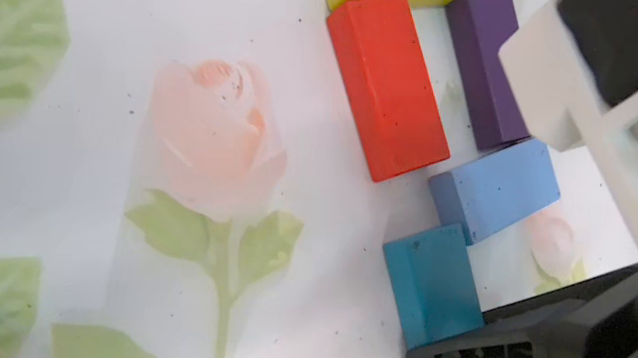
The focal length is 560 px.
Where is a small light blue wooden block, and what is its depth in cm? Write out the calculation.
Location: (503, 187)
Opposite edges: (483, 157), (510, 225)
Size in pixels = √((510 - 483)² + (225 - 157)²) = 73 px
True size ≈ 2.9 cm
Distance = focal length · true size / size in pixels = 560 · 2.9 / 73 = 22.2 cm
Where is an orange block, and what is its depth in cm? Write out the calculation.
Location: (381, 67)
Opposite edges: (348, 95), (427, 72)
Size in pixels = √((427 - 348)² + (95 - 72)²) = 82 px
True size ≈ 3.1 cm
Distance = focal length · true size / size in pixels = 560 · 3.1 / 82 = 21.2 cm
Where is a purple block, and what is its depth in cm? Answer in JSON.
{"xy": [480, 15], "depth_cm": 23.3}
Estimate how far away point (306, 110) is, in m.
0.197
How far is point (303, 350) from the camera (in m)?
0.186
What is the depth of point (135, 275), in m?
0.160
